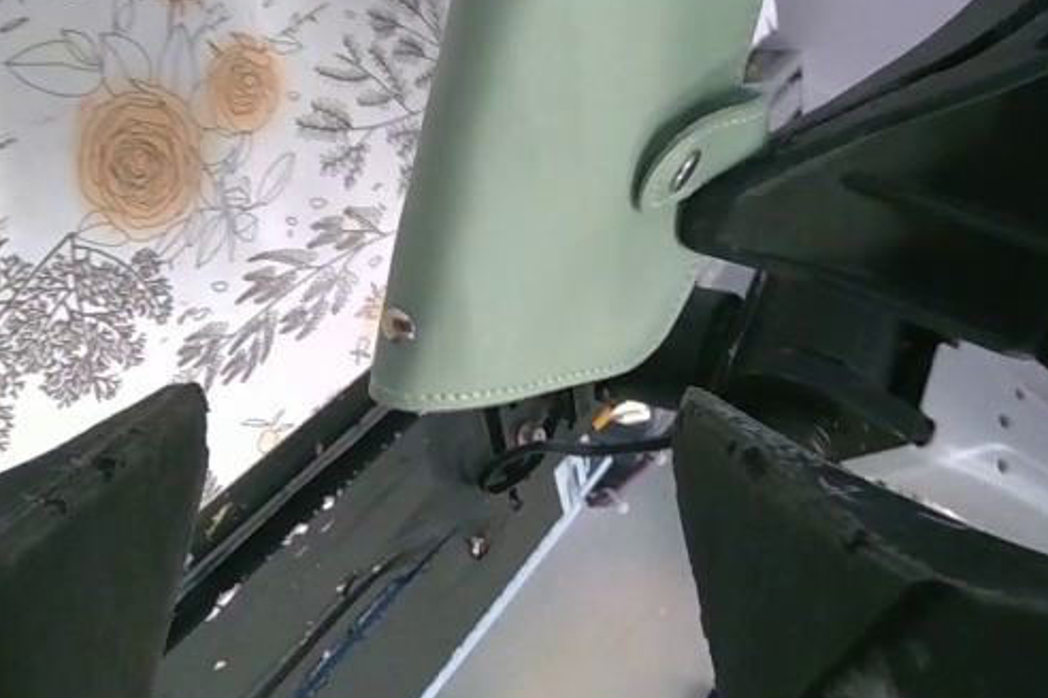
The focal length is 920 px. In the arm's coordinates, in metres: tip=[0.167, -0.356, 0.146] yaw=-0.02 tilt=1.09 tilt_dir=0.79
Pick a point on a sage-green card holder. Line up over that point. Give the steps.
Sage-green card holder: at (593, 111)
Spot straight below the gripper: (4, 305)
Error right in the image ≈ 0.034 m
Error up in the image ≈ 0.048 m
Image right, in the arm's axes = (cos(yaw), sin(yaw)) = (cos(-0.02), sin(-0.02)) = (1.000, -0.020)
Image up, in the arm's axes = (-sin(yaw), cos(yaw)) = (0.020, 1.000)
Move = error right × image right + error up × image up = 0.034 × (1.000, -0.020) + 0.048 × (0.020, 1.000) = (0.035, 0.047) m
New position = tip + move = (0.167, -0.356) + (0.035, 0.047) = (0.202, -0.309) m
Distance to move = √(0.035² + 0.047²) = 0.059 m
Lined up to begin with (within 0.02 m)? 0.059 ≥ 0.02, so no
